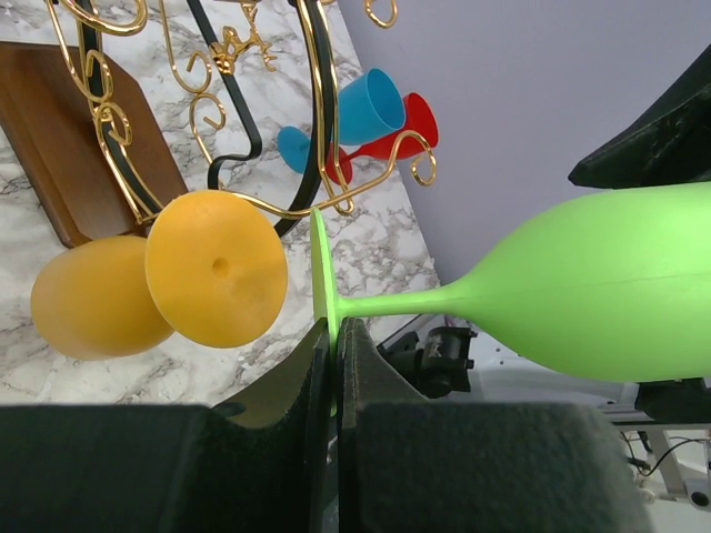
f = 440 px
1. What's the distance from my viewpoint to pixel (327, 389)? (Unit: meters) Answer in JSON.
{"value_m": 0.103}
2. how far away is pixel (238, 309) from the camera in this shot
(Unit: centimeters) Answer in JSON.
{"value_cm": 20.7}
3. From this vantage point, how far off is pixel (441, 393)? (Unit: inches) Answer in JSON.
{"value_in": 23.0}
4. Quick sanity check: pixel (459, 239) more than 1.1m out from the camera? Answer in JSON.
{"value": false}
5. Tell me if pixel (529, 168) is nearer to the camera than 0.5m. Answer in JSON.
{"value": false}
